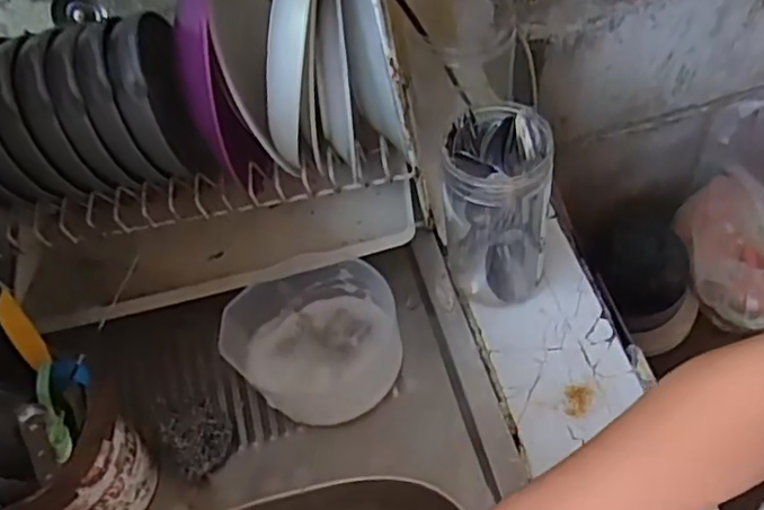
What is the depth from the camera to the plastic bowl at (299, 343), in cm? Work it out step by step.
Edges: (218, 343), (402, 343)
Real size across the view ≈ 16.5 cm
Apparent size = 402 - 218 = 184 px
Focal length ≈ 690 px
Depth = focal length * real size / apparent size = 690 * 16.5 / 184 = 61.9 cm
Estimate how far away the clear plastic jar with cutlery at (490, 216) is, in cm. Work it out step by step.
Edges: (496, 104), (496, 306)
Real size across the view ≈ 17.4 cm
Apparent size = 306 - 104 = 202 px
Depth = focal length * real size / apparent size = 690 * 17.4 / 202 = 59.4 cm
